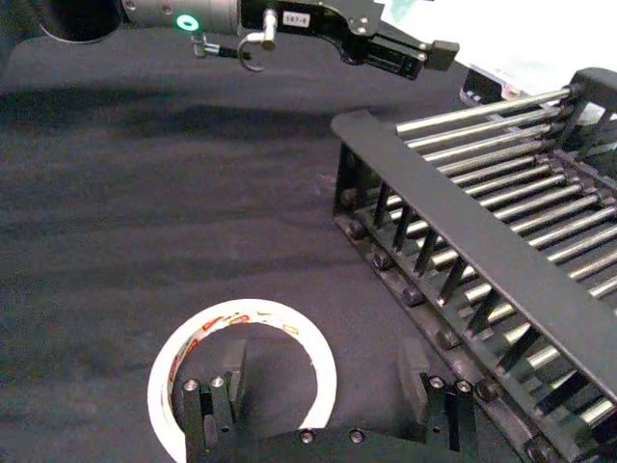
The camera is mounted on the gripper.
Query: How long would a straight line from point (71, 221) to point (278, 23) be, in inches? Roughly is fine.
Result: 8 in
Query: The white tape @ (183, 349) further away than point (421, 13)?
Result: No
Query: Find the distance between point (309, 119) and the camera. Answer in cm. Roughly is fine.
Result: 42 cm
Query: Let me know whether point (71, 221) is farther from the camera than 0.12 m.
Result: Yes
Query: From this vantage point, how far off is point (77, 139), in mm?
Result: 369 mm
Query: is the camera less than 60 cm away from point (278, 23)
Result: Yes
